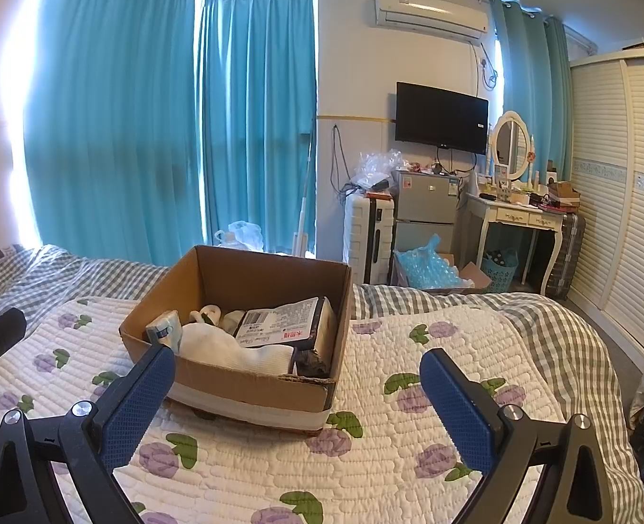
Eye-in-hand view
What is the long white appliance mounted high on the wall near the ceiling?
An air conditioner

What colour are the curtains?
Turquoise blue

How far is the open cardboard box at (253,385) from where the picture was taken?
9.0 inches

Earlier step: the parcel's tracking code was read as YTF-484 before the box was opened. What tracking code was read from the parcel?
YTF-484

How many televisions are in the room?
One

